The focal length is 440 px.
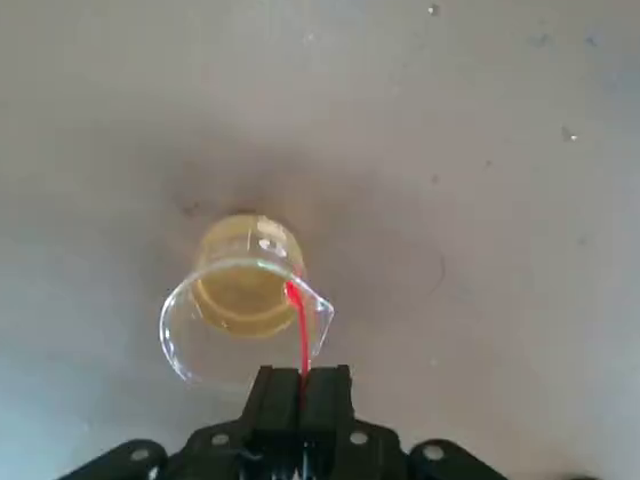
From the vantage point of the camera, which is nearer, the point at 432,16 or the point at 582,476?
the point at 432,16

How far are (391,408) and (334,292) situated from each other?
11.8 centimetres

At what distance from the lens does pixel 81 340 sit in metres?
0.309

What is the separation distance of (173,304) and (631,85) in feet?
1.023

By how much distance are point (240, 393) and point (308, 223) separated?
0.144 m

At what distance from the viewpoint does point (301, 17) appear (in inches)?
10.00

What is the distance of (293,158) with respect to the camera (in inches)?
11.03

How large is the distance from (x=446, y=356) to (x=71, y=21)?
0.329 meters

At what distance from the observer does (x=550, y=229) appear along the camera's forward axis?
31.3cm

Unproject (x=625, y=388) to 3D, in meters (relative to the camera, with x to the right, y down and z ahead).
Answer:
(0.266, 0.129, 0.371)

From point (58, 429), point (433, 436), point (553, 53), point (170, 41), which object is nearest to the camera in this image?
point (170, 41)

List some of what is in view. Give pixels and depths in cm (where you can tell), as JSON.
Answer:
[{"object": "thin red rod", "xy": [304, 329]}, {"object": "measuring cup", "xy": [244, 314], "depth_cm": 28.5}]

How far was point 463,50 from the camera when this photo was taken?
268mm

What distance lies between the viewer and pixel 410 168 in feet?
0.949

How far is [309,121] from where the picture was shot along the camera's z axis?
0.274 meters

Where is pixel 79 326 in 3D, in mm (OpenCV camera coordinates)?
(-165, 59, 305)

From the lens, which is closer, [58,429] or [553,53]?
[553,53]

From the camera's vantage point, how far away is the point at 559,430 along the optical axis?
380 millimetres
